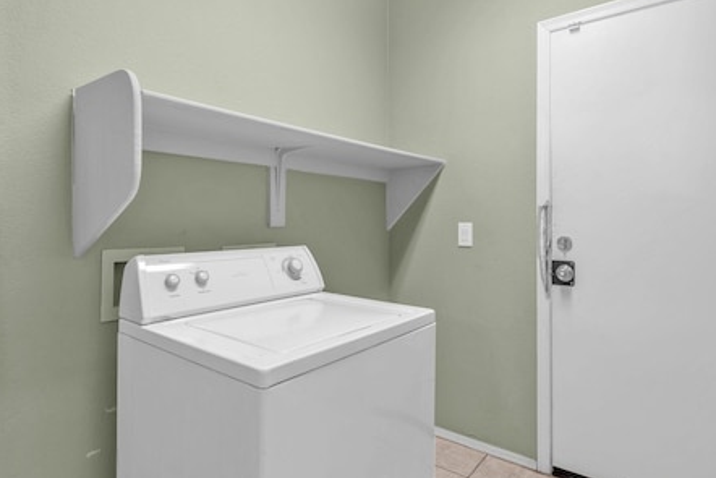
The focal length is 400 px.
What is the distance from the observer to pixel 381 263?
2268 millimetres

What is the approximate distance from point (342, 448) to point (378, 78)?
6.20 ft

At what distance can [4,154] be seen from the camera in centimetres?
106

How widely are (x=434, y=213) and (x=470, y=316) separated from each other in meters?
0.57

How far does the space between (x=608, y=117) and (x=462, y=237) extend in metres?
0.83

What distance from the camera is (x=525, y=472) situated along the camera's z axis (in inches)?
72.4

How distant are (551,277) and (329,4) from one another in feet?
5.41

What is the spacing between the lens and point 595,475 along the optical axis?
1690 mm

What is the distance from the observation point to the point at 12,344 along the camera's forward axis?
109 cm

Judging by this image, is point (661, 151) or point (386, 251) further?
point (386, 251)

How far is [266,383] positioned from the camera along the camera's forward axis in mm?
773

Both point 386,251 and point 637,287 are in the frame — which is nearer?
point 637,287

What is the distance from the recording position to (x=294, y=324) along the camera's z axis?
114 centimetres

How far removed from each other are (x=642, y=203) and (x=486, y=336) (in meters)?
0.91

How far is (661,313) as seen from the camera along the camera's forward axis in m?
1.51

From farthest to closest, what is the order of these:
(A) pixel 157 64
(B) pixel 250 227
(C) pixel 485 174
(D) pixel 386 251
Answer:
1. (D) pixel 386 251
2. (C) pixel 485 174
3. (B) pixel 250 227
4. (A) pixel 157 64

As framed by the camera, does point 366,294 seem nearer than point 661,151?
No

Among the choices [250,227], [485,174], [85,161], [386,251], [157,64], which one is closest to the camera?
[85,161]

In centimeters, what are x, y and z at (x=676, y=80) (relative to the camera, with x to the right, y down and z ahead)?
(121, -60, 143)

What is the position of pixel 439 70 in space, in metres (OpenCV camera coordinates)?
(0.44, -0.90, 2.08)

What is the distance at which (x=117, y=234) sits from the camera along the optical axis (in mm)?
1257

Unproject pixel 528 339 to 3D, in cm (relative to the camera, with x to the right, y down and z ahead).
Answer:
(80, 46, 185)

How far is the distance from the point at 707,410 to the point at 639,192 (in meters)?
0.84
